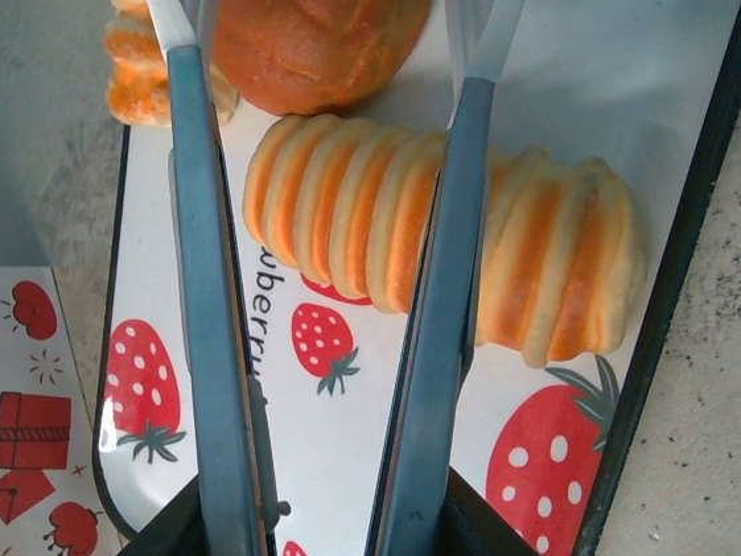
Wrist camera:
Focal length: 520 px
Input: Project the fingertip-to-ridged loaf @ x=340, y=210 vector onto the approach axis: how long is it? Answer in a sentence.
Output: Along the gripper's pointing direction, the ridged loaf @ x=340, y=210 lies ahead of the fingertips by 4.1 inches.
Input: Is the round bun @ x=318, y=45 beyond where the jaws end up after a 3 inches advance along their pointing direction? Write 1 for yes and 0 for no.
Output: 1
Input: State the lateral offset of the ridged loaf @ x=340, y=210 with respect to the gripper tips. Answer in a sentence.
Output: The lateral shift required before the jaws line up with the ridged loaf @ x=340, y=210 is 0.2 inches right.
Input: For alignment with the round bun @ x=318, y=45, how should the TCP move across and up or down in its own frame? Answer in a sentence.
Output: You point straight at the round bun @ x=318, y=45 after moving 0.1 inches left and 2.9 inches up.
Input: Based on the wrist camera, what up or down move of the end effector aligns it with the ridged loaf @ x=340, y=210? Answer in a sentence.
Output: In the gripper's frame, the ridged loaf @ x=340, y=210 sits relative to its pointing line, up or down, at 0.9 inches up.
